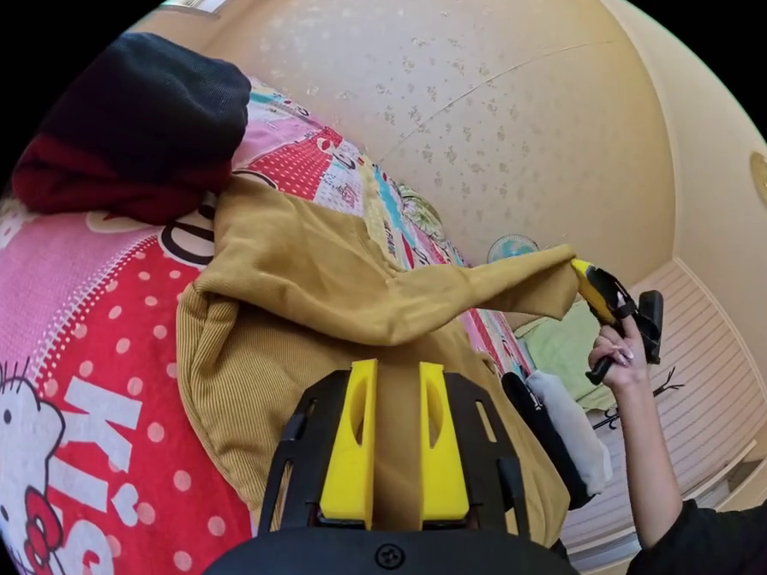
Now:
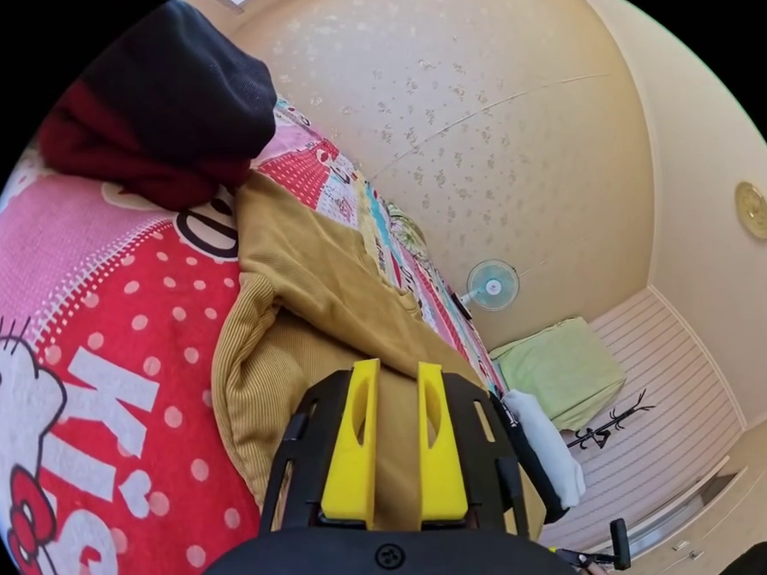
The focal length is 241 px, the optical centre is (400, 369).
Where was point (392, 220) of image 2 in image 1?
[404, 201]
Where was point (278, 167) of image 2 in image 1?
[272, 162]
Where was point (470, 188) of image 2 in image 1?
[482, 163]
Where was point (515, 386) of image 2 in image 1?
[541, 365]
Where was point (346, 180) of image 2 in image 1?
[351, 165]
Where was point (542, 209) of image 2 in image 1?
[560, 180]
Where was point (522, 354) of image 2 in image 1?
[548, 331]
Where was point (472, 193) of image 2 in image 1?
[485, 167]
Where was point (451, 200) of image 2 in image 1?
[464, 177]
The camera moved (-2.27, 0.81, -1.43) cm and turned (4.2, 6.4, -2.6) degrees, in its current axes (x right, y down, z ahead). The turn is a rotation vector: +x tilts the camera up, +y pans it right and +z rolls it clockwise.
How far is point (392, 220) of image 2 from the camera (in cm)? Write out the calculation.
Same point in image 1: (404, 201)
Lens distortion: too large to triangulate
Depth ≈ 123.4 cm
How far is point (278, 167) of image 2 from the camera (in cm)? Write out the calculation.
Same point in image 1: (272, 162)
Lens distortion: too large to triangulate
Depth ≈ 30.1 cm
